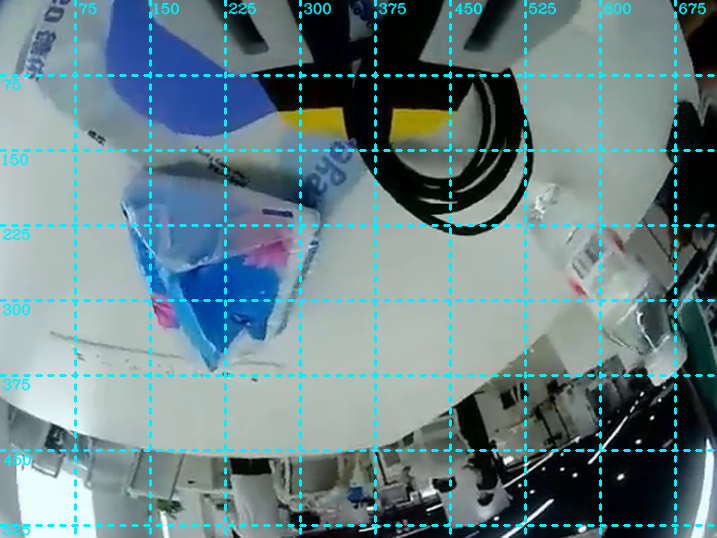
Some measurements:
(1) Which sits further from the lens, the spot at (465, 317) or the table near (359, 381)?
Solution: the table near (359, 381)
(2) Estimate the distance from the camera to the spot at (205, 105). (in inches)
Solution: 3.9 in
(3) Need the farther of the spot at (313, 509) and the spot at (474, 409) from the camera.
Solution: the spot at (474, 409)
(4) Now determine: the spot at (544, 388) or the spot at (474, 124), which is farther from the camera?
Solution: the spot at (544, 388)
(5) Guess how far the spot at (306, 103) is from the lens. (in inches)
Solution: 3.2 in
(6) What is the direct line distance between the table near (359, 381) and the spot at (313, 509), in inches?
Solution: 73.0 in
